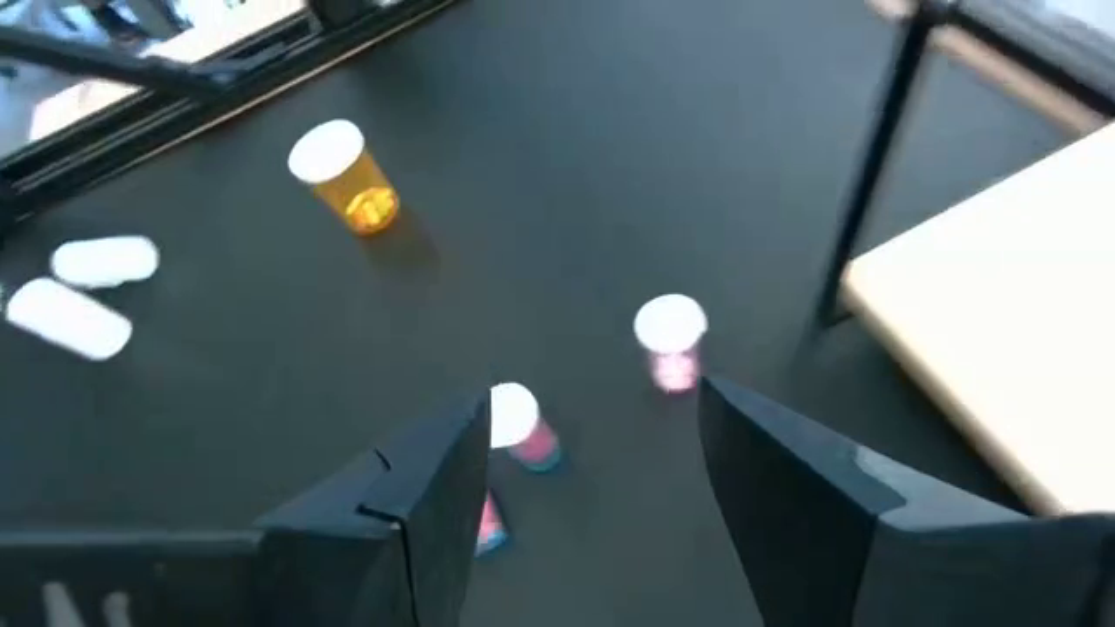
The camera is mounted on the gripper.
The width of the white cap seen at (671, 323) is 31mm.
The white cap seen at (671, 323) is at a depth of 249mm.
